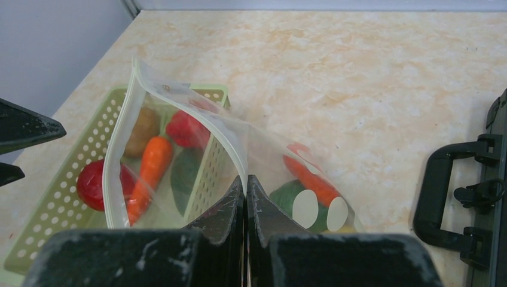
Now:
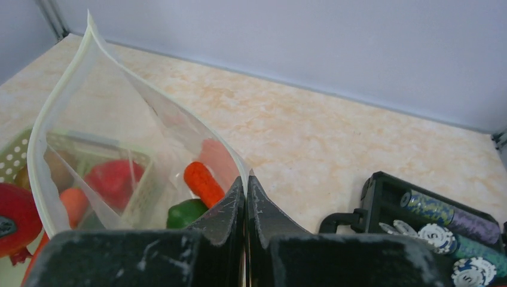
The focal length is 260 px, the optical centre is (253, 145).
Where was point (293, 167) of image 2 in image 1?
[383, 99]
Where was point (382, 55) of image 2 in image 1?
out of view
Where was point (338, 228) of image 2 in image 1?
[454, 162]
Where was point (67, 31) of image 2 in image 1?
[139, 9]
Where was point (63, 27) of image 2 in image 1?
[136, 7]
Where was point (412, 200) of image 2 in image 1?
out of view
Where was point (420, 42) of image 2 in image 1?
out of view
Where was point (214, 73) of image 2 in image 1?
[279, 15]
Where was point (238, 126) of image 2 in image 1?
[312, 64]
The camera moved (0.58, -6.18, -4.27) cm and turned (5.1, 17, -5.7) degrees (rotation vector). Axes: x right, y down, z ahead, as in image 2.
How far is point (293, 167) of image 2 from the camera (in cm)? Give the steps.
Same point in image 1: (383, 99)
Lens distortion: small
Corrected for the turn = (383, 99) rotated by (-5.1, -17, 5.7) degrees = (298, 134)
Shift in y = 134 − 167 = -33 px
Pixels from centre = 134 − 145 = -11 px
Depth = (focal length × move down − pixels from centre × move ahead) ÷ shift = (260 × (-6.18) − (-11) × (-4.27)) ÷ (-33) = (-1606.8 − 46.97) ÷ (-33) = -1653.77 ÷ (-33) = 50.1 cm
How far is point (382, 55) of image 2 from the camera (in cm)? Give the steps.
Same point in image 1: out of view, so can't triangulate
Depth by eye ≈ 56.5 cm
